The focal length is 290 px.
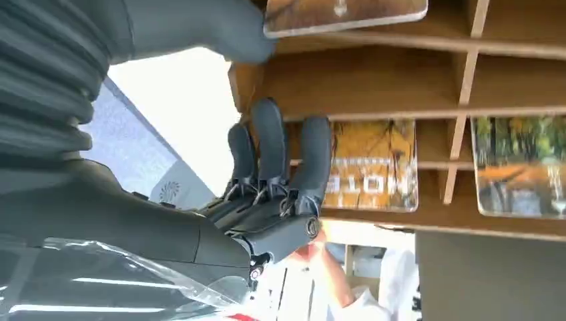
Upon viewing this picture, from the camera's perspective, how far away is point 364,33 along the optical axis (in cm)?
10.5

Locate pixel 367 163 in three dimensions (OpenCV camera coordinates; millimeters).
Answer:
(40, 0, 137)

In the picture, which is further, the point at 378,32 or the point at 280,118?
the point at 280,118

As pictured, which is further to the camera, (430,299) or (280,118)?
(430,299)

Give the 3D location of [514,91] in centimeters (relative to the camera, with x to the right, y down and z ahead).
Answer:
(9.2, -2.9, 11.4)

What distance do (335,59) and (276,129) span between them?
5.1 cm

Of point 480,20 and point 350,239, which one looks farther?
point 350,239

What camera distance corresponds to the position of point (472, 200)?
0.141m

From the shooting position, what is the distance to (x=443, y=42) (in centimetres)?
10.4

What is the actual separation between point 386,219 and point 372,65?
0.255ft

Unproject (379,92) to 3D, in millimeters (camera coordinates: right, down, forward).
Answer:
(44, -32, 132)

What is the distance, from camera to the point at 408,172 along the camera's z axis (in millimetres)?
131

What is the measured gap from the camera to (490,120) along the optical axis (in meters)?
0.127

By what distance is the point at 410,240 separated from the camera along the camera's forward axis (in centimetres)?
50.6

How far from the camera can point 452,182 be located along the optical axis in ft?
0.447

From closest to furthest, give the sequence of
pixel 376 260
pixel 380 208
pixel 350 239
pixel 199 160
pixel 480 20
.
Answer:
pixel 480 20 → pixel 380 208 → pixel 199 160 → pixel 350 239 → pixel 376 260

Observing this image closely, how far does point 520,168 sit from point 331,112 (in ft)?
0.269

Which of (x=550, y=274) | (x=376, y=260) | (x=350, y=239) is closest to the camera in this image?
(x=550, y=274)

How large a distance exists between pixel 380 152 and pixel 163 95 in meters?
0.263

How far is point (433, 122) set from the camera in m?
0.142

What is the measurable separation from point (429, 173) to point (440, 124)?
2.9 centimetres

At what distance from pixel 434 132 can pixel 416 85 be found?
26 millimetres

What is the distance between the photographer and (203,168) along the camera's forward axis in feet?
1.447
